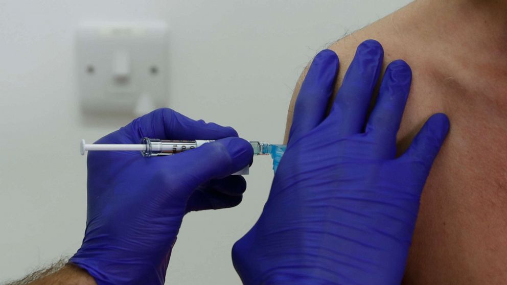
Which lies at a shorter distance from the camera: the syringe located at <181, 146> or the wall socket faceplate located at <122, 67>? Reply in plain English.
Looking at the syringe located at <181, 146> and the wall socket faceplate located at <122, 67>, the camera sits closer to the syringe.
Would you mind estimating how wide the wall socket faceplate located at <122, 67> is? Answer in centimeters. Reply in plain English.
Width-wise, the wall socket faceplate located at <122, 67> comes in at 9.4 centimeters.
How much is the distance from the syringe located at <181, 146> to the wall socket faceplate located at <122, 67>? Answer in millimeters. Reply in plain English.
Going straight from the syringe located at <181, 146> to the wall socket faceplate located at <122, 67> covers 178 millimeters.
